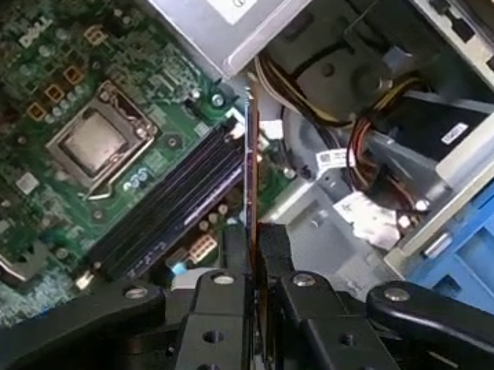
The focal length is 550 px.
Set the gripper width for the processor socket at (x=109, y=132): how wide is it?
0.068 metres
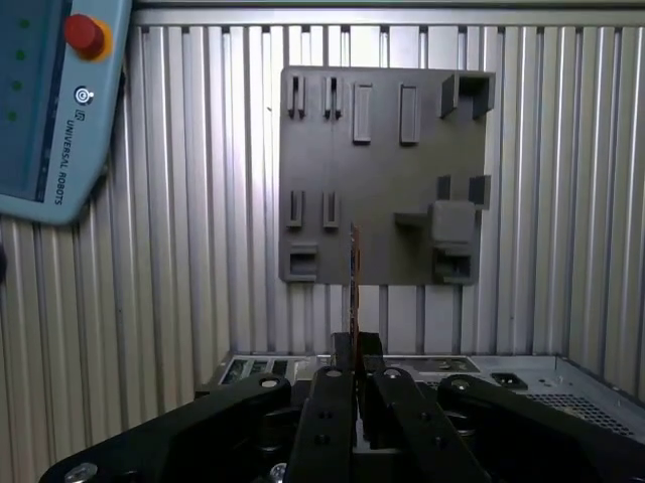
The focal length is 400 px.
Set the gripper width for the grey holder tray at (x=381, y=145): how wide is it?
0.198 metres
